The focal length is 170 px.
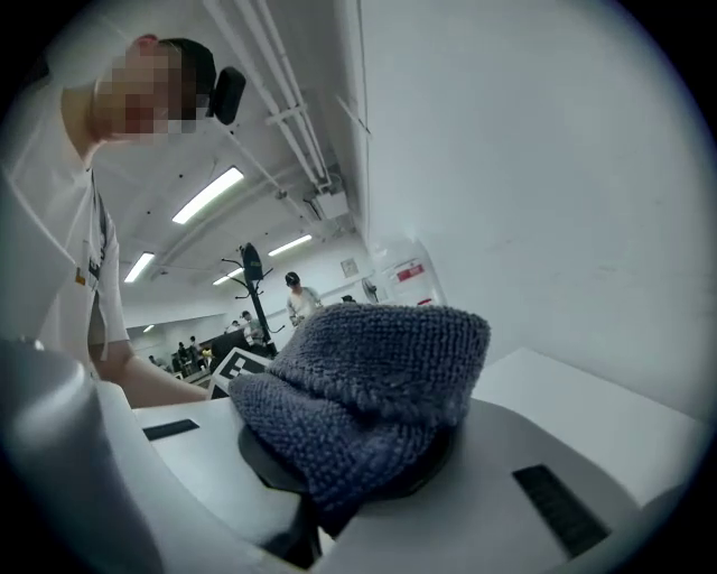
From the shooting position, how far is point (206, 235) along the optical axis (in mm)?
2798

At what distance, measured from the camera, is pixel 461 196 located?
515 millimetres

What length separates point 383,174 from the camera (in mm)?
1175

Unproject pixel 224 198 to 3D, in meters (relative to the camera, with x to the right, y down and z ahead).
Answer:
(-2.489, -1.655, 2.448)

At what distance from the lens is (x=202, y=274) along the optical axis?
4240 mm

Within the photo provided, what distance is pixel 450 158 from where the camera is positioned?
0.462m

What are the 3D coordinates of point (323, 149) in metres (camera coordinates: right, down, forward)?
(-0.581, -2.258, 2.286)

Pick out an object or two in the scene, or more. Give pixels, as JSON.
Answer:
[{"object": "cloth", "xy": [370, 380]}]

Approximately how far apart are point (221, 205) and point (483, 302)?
393.7 cm

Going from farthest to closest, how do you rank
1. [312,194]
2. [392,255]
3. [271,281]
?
[271,281], [312,194], [392,255]

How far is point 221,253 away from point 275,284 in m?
1.930

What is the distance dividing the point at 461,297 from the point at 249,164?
334.5 centimetres

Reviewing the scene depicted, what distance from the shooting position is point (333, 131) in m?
1.841

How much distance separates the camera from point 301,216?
13.216 feet

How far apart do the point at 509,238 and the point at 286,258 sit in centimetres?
573.2

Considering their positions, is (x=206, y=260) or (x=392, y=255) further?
(x=206, y=260)

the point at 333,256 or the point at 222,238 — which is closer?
the point at 222,238

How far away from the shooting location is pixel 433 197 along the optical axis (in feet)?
2.303
